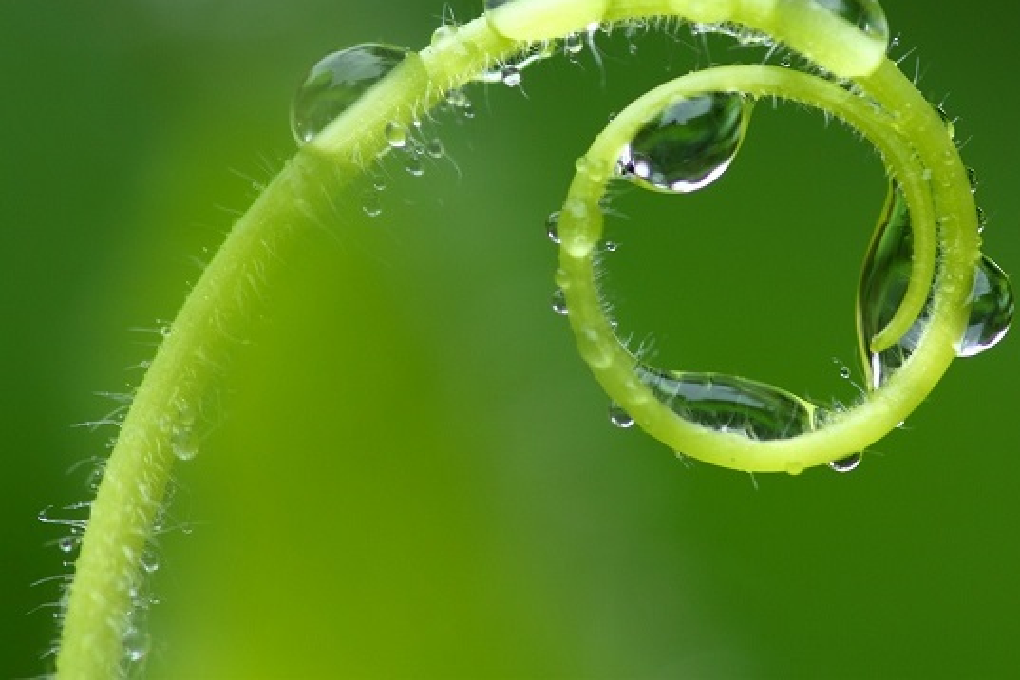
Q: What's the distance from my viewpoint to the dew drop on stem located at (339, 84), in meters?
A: 0.057 meters.
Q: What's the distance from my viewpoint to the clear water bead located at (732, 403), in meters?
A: 0.059 meters.
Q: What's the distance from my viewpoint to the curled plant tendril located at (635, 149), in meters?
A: 0.057 meters.
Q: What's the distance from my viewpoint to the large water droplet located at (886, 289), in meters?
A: 0.059 meters.
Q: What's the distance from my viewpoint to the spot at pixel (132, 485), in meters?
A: 0.057 meters.
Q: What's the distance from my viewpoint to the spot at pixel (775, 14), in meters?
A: 0.057 meters.
